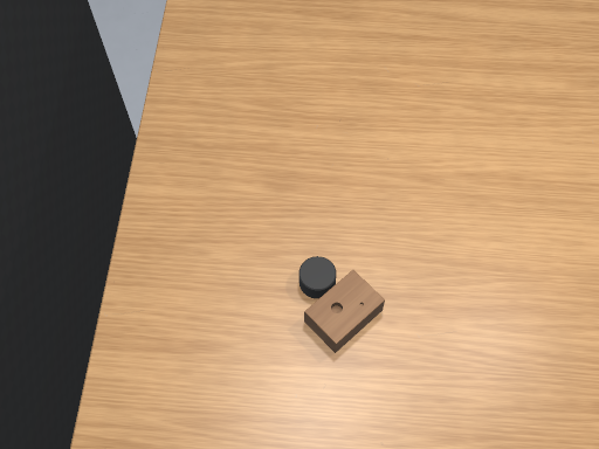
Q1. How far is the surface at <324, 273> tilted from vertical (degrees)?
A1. 90

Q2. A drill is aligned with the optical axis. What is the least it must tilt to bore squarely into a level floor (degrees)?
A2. 28

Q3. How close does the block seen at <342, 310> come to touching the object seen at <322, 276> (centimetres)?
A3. 0.5

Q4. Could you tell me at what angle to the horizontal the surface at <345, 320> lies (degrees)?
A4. 0

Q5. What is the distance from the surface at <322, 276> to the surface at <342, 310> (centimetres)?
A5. 5.1

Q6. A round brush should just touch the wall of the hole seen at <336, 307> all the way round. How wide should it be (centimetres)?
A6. 1.4

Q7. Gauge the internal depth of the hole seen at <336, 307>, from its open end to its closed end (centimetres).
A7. 1.1

